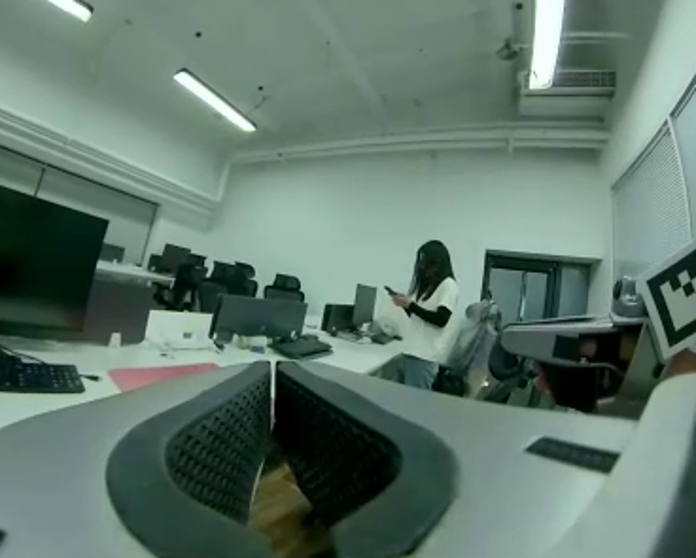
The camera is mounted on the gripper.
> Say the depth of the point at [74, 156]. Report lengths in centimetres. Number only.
218.1
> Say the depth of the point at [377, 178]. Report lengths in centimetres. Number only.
342.3
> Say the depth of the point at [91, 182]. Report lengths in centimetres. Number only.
260.2
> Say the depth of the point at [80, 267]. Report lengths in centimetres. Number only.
58.7
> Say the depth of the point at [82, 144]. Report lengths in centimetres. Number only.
194.9
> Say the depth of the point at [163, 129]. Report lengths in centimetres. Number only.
307.8
